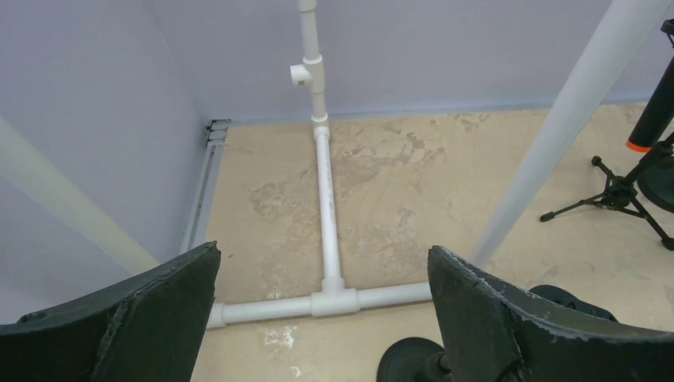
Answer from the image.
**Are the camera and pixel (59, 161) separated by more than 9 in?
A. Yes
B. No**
A

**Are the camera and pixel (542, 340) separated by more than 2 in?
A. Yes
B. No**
A

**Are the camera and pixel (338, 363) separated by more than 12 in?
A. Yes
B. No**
A

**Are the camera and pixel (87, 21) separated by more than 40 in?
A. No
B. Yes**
A

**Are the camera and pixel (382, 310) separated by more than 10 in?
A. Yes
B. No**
A

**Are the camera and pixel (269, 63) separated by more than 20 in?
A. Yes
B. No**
A

